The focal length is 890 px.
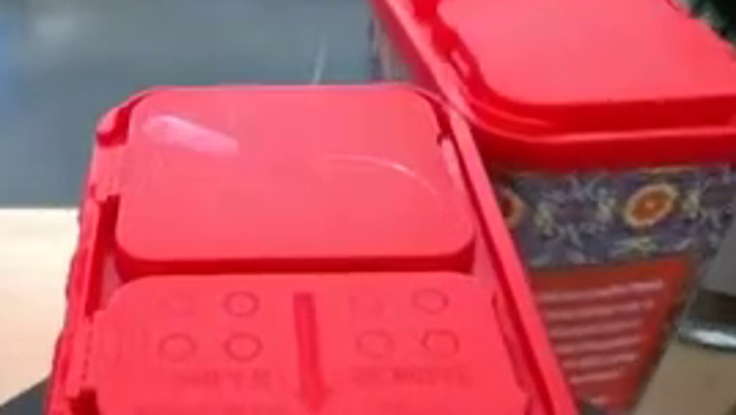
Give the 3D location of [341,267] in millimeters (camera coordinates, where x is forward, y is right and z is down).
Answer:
(87, -3, 6)

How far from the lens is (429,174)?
0.319 ft

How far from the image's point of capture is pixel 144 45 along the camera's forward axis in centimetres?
225.8

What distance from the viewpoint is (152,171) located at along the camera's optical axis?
95 millimetres

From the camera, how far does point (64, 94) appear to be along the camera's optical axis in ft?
6.675

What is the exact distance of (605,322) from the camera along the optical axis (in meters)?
0.148

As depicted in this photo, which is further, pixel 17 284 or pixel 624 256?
pixel 17 284

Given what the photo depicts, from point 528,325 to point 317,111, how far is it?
0.119 ft

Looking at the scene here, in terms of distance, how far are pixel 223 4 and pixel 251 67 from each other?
37.1cm

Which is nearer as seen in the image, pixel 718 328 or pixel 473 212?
pixel 473 212

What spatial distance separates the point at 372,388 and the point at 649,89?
2.75 inches

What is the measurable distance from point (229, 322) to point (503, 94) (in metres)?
0.058

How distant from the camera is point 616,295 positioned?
0.144 m

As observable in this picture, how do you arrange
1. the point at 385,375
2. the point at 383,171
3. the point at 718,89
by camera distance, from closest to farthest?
the point at 385,375 < the point at 383,171 < the point at 718,89

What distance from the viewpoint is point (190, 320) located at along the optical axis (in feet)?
0.259

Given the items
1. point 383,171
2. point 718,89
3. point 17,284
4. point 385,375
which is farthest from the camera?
point 17,284

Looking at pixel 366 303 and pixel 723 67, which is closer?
pixel 366 303

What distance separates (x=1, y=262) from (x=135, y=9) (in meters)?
2.361

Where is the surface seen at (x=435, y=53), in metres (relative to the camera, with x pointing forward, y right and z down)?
(0.136, 0.009, -0.022)

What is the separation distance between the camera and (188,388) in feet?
0.241

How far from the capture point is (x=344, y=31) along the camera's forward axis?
242.5 cm

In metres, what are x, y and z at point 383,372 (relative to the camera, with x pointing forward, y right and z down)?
(0.077, 0.001, 0.014)
